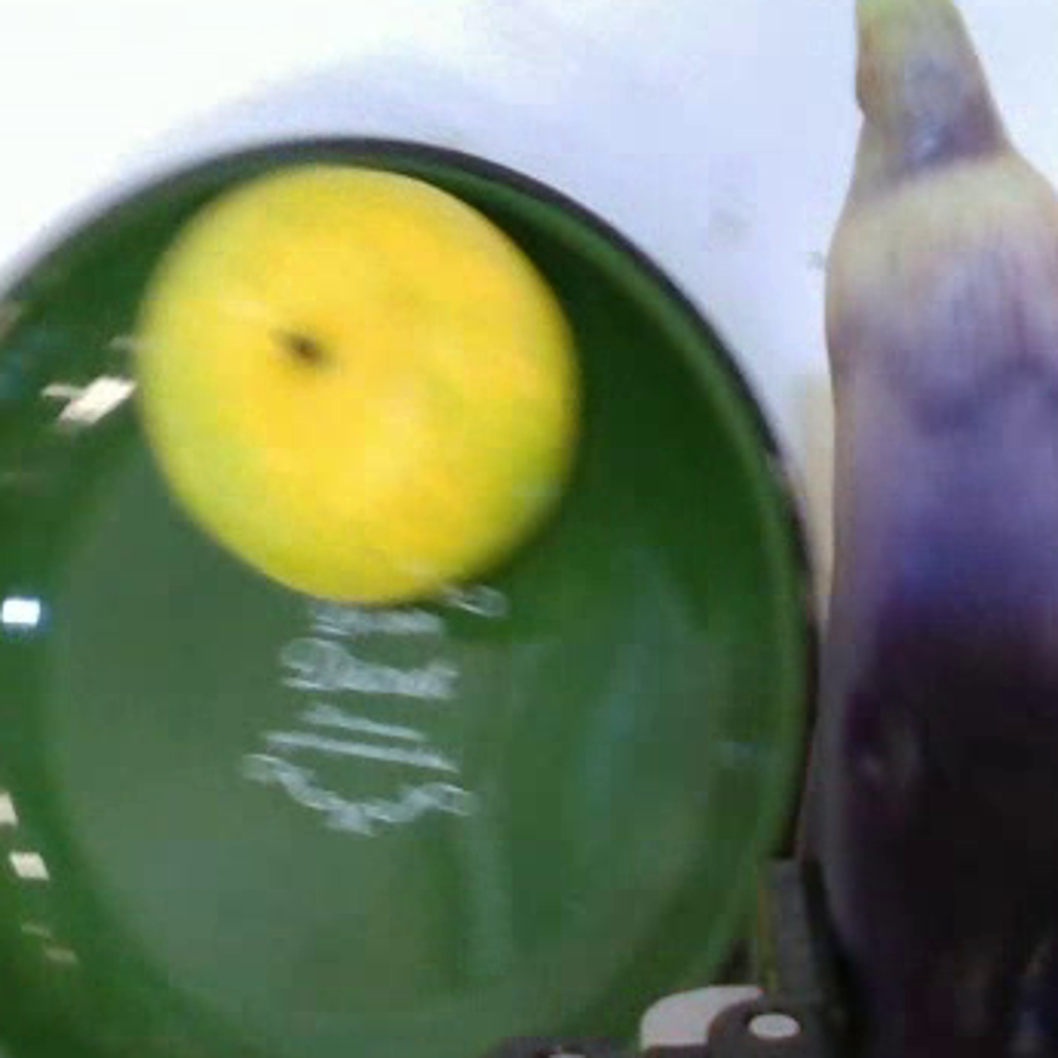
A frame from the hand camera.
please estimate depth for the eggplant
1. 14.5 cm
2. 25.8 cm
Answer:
1
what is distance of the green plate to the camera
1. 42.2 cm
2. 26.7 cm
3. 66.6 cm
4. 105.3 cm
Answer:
1
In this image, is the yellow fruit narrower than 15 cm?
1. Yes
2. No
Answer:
1
